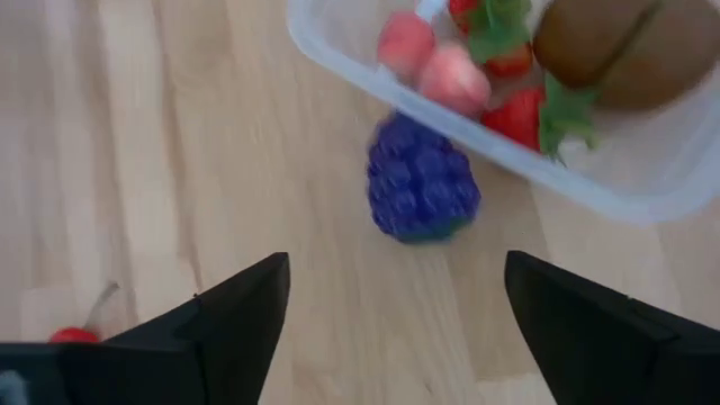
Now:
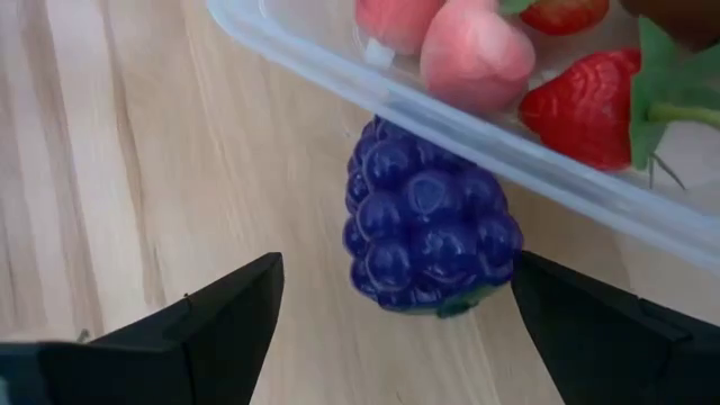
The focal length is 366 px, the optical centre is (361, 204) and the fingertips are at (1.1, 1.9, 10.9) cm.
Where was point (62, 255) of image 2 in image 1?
[96, 220]
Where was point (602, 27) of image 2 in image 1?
[527, 75]
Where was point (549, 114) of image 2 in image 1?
[497, 123]
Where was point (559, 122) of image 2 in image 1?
[502, 127]
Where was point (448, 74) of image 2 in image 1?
[439, 92]
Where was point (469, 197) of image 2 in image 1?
[452, 167]
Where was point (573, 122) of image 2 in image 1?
[510, 126]
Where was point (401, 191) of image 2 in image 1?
[411, 162]
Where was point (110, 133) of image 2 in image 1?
[154, 117]
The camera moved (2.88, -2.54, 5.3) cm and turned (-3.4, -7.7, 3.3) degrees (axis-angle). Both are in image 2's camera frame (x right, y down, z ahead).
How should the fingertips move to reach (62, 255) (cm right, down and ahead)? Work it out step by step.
Same point in image 1: (96, 220)
Lens distortion: small
Without the rotation = (96, 220) rotated by (3.4, 7.7, -3.3) degrees = (166, 210)
Parallax in x = 166 - 62 = 104 px
Pixels from centre = 166 - 361 = -195 px
Depth = (focal length × move right - pixels from centre × move ahead) / parallax = (366 × 2.88 - (-195) × 5.3) / 104 = (1054.08 - (-1033.5)) / 104 = 2087.58 / 104 = 20.1 cm
Right of the camera ≈ -16.6 cm
Down from the camera ≈ 2.9 cm
From the fingertips = (right, down, depth) - fingertips = (-16.6, 2.9, 20.1) - (1.1, 1.9, 10.9) = (-17.7, 1.0, 9.2) cm
Between the fingers? no
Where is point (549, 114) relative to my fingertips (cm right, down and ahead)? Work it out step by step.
Same point in image 1: (497, 123)
Lens distortion: small
Without the rotation = (497, 123) rotated by (3.4, 7.7, -3.3) degrees = (553, 84)
Parallax in y = 84 - 114 = -30 px
Pixels from centre = 84 - 204 = -120 px
Depth = (focal length × move down - pixels from centre × move ahead) / parallax = (366 × (-2.54) - (-120) × 5.3) / (-30) = (-929.64 - (-636)) / (-30) = -293.64 / (-30) = 9.8 cm
Right of the camera = (x - centre x) × depth / focal length = (549 - 361) × 9.8 / 366 = 5.0 cm
Down from the camera = (y - centre y) × depth / focal length = (114 - 204) × 9.8 / 366 = -2.4 cm
From the fingertips = (right, down, depth) - fingertips = (5.0, -2.4, 9.8) - (1.1, 1.9, 10.9) = (3.9, -4.3, -1.1) cm
Between the fingers? no
